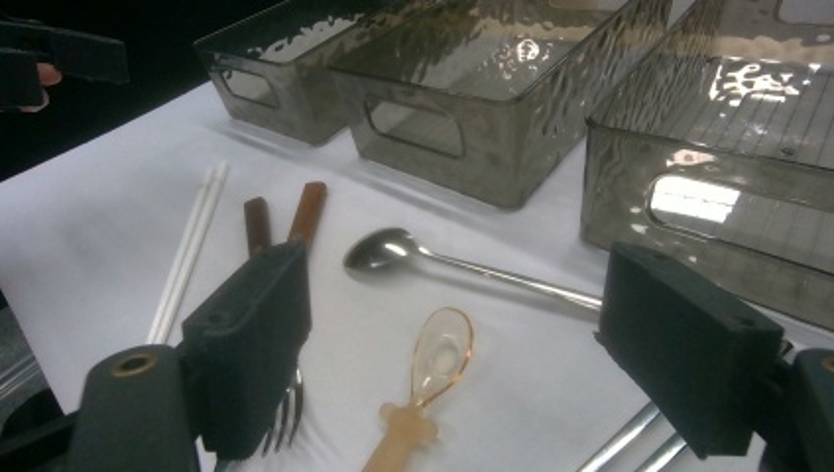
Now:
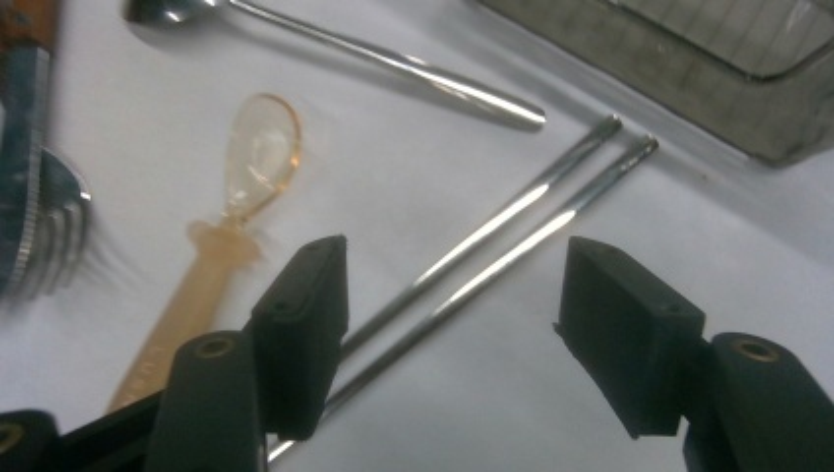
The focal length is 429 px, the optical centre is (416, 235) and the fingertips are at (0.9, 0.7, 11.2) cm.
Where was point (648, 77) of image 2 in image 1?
[760, 292]
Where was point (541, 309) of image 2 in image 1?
out of view
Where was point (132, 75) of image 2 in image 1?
[345, 301]
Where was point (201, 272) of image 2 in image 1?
[390, 446]
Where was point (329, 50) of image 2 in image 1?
[486, 281]
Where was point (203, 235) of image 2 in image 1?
[393, 415]
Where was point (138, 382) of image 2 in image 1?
out of view
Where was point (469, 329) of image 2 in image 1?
out of view
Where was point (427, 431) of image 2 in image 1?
out of view
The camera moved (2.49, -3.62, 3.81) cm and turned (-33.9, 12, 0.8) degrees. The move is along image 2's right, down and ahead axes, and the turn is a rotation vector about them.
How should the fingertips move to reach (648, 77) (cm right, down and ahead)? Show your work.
In image 1: (760, 292)
Lens distortion: small
With the camera's turn undone = (760, 292) rotated by (33.9, -12, -0.8) degrees = (655, 28)
Shift in y = 28 − 77 = -49 px
Pixels from centre = 28 − 235 = -207 px
Depth = (focal length × move down − pixels from centre × move ahead) ÷ shift = (429 × (-3.62) − (-207) × 3.81) ÷ (-49) = (-1552.98 − (-788.67)) ÷ (-49) = -764.31 ÷ (-49) = 15.6 cm
Right of the camera = (x − centre x) × depth ÷ focal length = (648 − 416) × 15.6 ÷ 429 = 8.4 cm
Down from the camera = (y − centre y) × depth ÷ focal length = (77 − 235) × 15.6 ÷ 429 = -5.7 cm
Offset = (right, down, depth) − fingertips = (8.4, -5.7, 15.6) − (0.9, 0.7, 11.2) = (7.5, -6.4, 4.4) cm
If I closed now, would that point be between the fingertips? no
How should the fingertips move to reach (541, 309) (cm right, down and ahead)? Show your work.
In image 1: out of view, so can't triangulate
Depth ≈ 15.3 cm
Right of the camera = (x − centre x) × depth ÷ focal length = (541 − 416) × 15.3 ÷ 429 = 4.5 cm
Down from the camera = (y − centre y) × depth ÷ focal length = (309 − 235) × 15.3 ÷ 429 = 2.6 cm
Offset = (right, down, depth) − fingertips = (4.5, 2.6, 15.3) − (0.9, 0.7, 11.2) = (3.6, 1.9, 4.1) cm
If I closed now, would that point be between the fingertips? no
